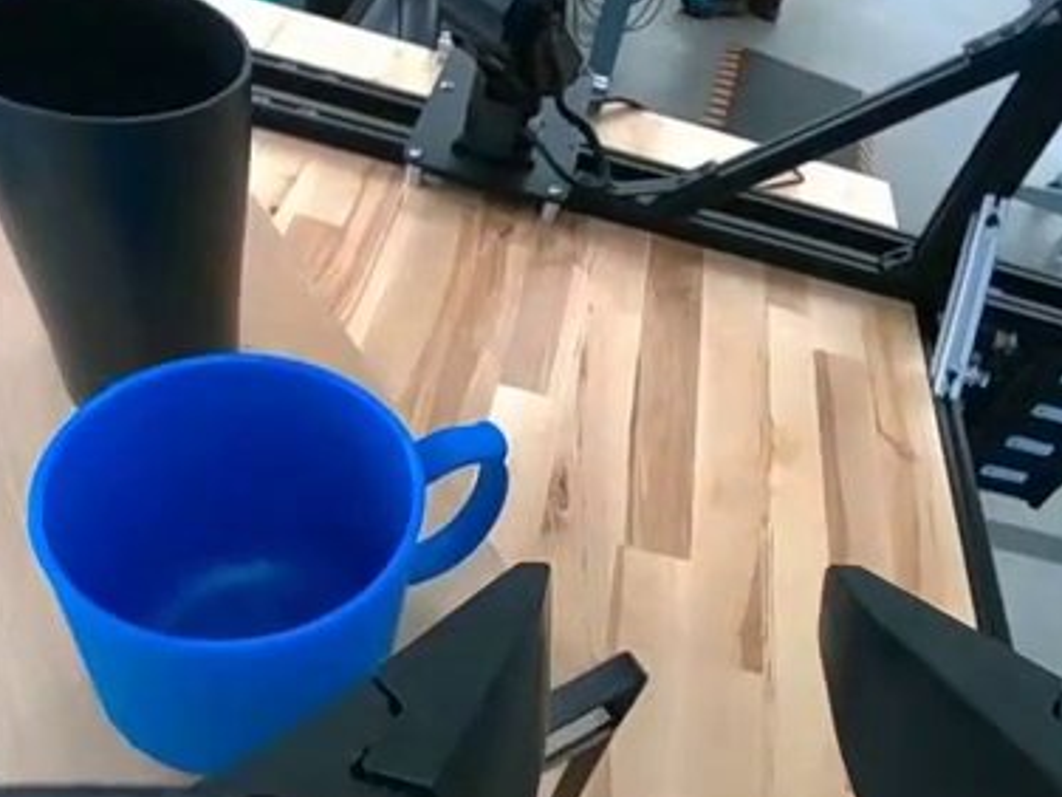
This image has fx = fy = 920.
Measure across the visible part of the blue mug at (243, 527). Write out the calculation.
Real span ≈ 8.5 cm
Opposite edges: (77, 637), (400, 425)
Span in pixels = √((400 − 77)² + (637 − 425)²) = 386 px
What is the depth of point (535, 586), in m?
0.098
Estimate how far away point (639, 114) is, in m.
0.823
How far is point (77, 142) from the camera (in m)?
0.228
